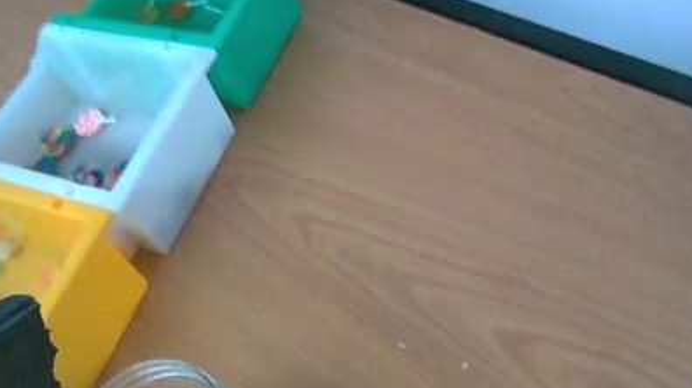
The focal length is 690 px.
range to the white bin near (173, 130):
41 centimeters.
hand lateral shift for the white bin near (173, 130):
Left 13 centimeters.
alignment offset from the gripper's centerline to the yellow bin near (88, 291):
Left 16 centimeters, down 17 centimeters.
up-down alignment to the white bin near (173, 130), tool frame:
Down 12 centimeters.
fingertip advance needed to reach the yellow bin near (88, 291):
21 centimeters.
